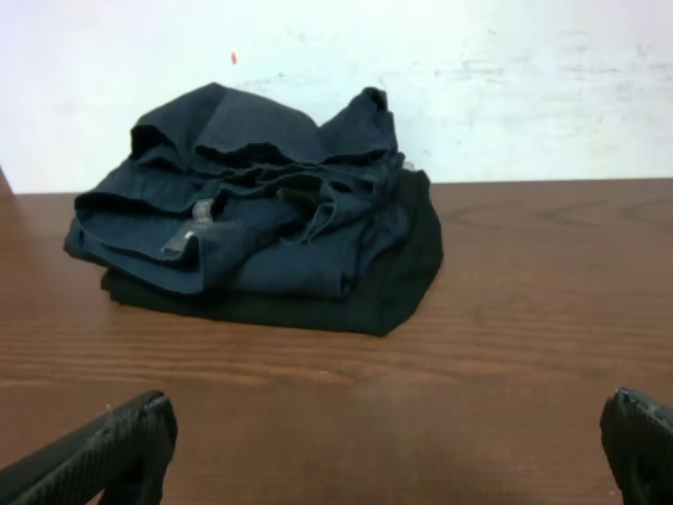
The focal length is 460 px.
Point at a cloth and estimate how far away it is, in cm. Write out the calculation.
Pixel: (292, 177)
Edges: (96, 188), (389, 191)
Size in pixels = √((389 - 96)² + (191 - 188)²) = 293 px
Actual size ≈ 22.7 cm
Depth = focal length · actual size / size in pixels = 460 · 22.7 / 293 = 35.6 cm
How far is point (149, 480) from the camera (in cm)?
8.6
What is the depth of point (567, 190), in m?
0.586
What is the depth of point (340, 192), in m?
0.364
